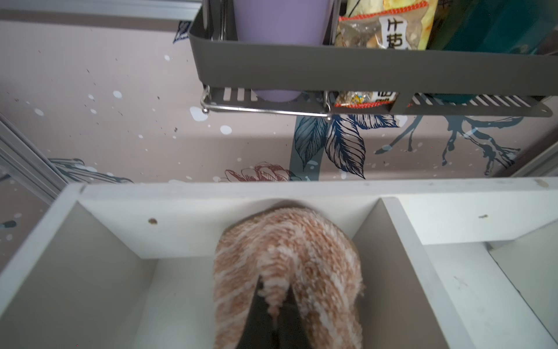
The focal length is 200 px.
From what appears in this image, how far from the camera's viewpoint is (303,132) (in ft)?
1.456

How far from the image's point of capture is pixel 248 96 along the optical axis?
0.187 m

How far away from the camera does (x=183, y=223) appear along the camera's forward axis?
0.131 meters

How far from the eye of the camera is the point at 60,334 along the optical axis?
9.9 centimetres

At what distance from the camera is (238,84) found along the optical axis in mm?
170

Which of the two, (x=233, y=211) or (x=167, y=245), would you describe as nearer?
(x=233, y=211)

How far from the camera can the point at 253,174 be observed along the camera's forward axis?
1.688 feet

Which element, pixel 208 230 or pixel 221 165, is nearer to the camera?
pixel 208 230

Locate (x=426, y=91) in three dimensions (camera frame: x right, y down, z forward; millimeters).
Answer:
(142, -70, 185)

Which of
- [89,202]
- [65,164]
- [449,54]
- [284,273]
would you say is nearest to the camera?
[284,273]

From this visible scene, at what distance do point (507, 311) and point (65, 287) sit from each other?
0.343m

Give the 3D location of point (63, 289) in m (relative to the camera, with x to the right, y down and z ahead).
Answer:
(-0.109, 0.057, 0.100)

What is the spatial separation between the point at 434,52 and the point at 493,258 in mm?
218

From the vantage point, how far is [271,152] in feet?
1.553

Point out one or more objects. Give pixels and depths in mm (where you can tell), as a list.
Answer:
- back wall (193, 223): 130 mm
- cloth (290, 250)

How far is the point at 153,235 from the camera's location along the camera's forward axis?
139 millimetres

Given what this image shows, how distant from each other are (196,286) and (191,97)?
301 mm

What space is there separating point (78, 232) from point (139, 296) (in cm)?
8.7
